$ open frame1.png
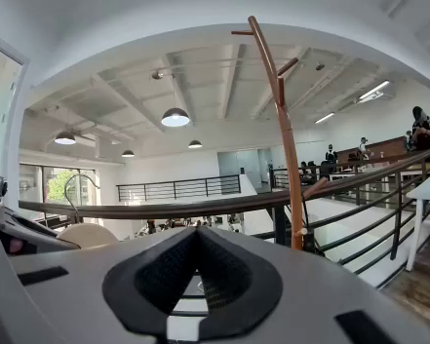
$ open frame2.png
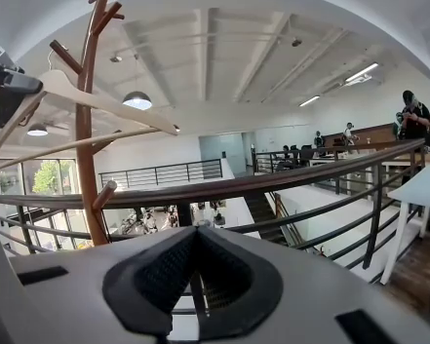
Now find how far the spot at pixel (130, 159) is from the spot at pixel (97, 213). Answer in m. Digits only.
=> 6.60
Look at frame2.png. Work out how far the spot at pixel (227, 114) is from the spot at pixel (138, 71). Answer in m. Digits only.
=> 3.81
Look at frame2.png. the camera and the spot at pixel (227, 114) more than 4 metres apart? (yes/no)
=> yes
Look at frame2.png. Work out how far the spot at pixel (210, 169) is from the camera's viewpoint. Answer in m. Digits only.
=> 6.36
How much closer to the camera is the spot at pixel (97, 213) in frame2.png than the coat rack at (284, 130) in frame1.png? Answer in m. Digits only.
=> 0.20
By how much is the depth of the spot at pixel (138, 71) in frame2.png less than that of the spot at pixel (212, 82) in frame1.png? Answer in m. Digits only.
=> 0.80
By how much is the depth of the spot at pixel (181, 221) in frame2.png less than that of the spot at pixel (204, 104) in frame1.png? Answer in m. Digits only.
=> 4.38
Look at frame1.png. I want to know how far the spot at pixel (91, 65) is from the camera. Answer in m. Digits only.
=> 0.87
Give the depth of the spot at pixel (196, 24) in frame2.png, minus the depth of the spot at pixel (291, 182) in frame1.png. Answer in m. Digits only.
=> 1.67
